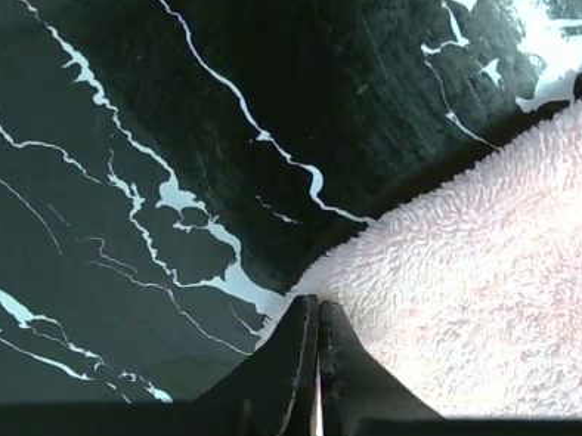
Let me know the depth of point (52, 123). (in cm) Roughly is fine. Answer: 15
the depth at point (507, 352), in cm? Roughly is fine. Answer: 15
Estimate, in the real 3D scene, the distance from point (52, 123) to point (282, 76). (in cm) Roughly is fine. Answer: 6
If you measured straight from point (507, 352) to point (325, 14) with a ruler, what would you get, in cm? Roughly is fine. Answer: 10
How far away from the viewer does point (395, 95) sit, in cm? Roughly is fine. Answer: 13
